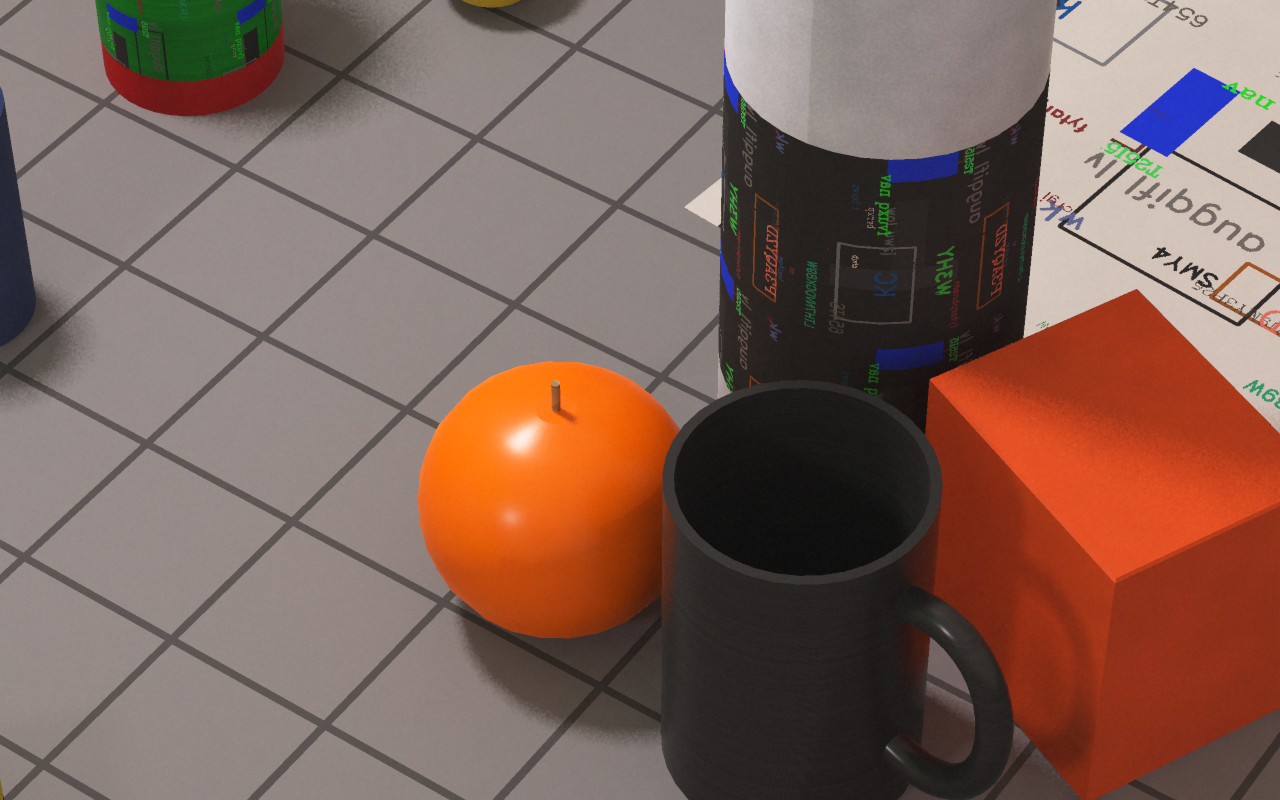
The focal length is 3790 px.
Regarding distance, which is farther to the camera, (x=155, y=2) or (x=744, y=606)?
(x=155, y=2)

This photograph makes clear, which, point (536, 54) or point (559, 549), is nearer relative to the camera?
point (559, 549)

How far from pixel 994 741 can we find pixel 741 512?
0.10 m

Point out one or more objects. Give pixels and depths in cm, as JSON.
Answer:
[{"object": "mug", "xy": [816, 643], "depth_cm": 97.2}]

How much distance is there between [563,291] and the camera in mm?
1181

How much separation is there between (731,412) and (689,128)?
24.8 cm

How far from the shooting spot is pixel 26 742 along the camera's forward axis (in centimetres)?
105.5

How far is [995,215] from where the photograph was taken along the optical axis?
102.2 cm

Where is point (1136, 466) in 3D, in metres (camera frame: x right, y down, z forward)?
(0.131, 0.018, 1.001)

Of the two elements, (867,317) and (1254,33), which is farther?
(1254,33)

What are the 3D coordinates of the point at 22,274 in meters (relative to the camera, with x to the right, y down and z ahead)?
(-0.188, -0.038, 1.156)

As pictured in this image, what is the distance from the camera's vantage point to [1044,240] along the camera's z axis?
3.926 feet

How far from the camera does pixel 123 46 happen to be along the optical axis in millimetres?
1226

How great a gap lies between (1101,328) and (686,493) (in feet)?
0.41

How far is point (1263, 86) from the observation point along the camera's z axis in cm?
124.8

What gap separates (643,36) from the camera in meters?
1.27

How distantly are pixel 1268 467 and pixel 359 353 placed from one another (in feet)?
0.99

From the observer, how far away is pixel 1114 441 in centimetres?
100.8
